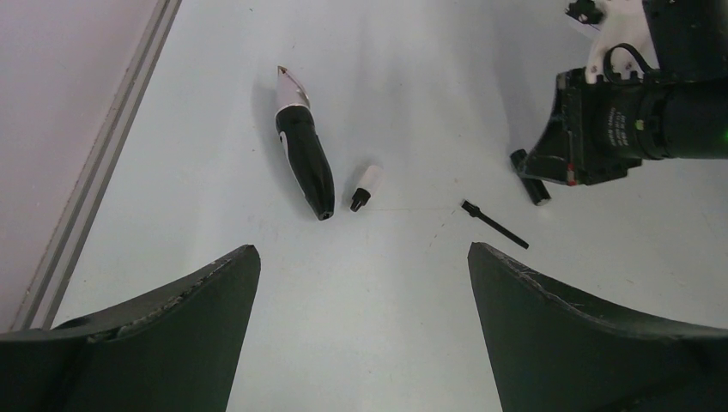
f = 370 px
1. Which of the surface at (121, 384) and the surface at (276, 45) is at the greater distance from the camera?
The surface at (276, 45).
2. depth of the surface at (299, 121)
Approx. 15.3 inches.
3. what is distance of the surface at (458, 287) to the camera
Approx. 14.3 inches.
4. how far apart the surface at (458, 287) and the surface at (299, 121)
Approx. 9.3 inches.
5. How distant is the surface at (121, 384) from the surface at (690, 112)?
Approx. 12.5 inches.
